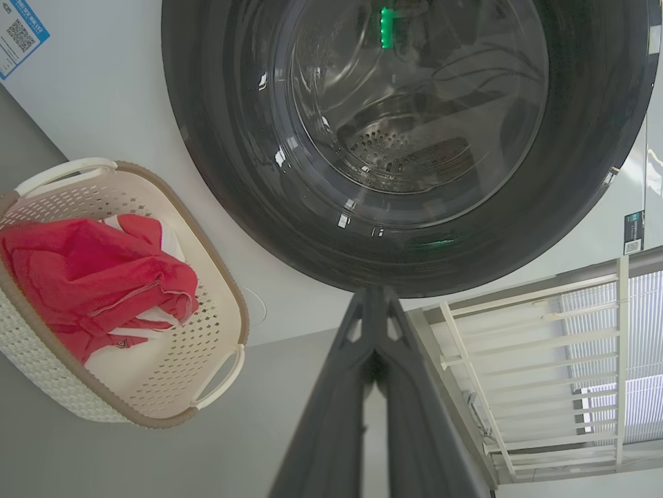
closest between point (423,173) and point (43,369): point (43,369)
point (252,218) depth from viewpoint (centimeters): 44
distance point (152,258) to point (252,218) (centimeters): 12
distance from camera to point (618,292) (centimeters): 128
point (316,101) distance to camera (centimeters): 42
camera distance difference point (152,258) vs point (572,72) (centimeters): 10
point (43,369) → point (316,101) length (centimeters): 39
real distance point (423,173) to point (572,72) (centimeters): 19
